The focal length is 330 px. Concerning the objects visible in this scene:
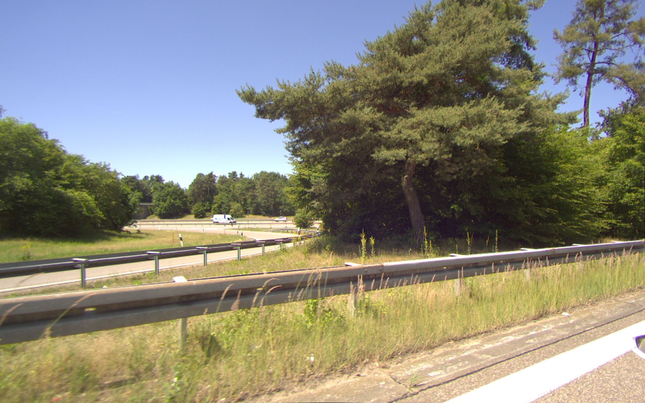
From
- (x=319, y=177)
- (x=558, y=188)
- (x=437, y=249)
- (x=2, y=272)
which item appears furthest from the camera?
(x=319, y=177)

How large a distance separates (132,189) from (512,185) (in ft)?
171

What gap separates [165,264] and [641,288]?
1320cm

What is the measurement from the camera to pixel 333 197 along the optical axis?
555 inches

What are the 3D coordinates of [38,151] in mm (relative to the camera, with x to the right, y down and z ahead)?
(-26289, -4646, 30359)

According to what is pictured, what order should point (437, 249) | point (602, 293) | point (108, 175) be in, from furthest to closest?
point (108, 175)
point (437, 249)
point (602, 293)

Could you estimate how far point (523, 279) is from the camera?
5582 mm

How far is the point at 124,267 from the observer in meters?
11.6

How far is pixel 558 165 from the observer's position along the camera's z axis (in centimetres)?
1274

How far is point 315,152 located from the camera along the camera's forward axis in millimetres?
9950

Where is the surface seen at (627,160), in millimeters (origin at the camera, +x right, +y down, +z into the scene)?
(14650, -2038, 16045)

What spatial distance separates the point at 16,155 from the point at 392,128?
31781 millimetres

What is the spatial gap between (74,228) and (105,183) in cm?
774

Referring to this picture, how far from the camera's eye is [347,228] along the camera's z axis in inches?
567

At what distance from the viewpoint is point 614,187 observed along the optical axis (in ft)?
54.7

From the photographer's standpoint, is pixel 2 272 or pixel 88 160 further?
pixel 88 160

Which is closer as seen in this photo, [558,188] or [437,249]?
[437,249]

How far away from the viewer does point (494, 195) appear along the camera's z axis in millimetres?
12595

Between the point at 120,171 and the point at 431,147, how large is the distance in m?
43.3

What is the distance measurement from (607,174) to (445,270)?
18.1 metres

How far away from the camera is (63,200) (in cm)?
3114

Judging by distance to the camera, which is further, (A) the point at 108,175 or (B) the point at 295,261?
(A) the point at 108,175

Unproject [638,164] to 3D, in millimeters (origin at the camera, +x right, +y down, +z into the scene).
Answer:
(15214, -1848, 16051)
